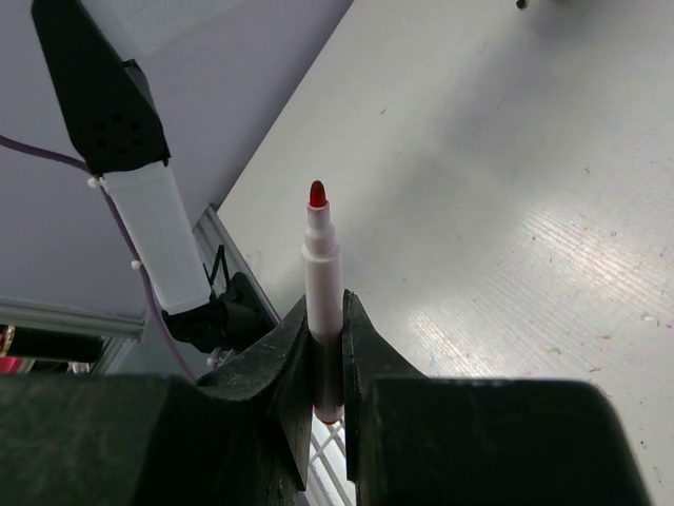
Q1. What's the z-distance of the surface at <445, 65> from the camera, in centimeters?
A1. 51.3 cm

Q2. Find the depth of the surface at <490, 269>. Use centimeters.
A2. 40.6 cm

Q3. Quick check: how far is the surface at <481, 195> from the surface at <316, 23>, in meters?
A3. 0.464 m

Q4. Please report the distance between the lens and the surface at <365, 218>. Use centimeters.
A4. 52.9 cm

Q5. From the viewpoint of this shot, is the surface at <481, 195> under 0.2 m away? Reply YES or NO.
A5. NO

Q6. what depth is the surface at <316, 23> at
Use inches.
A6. 27.6 in

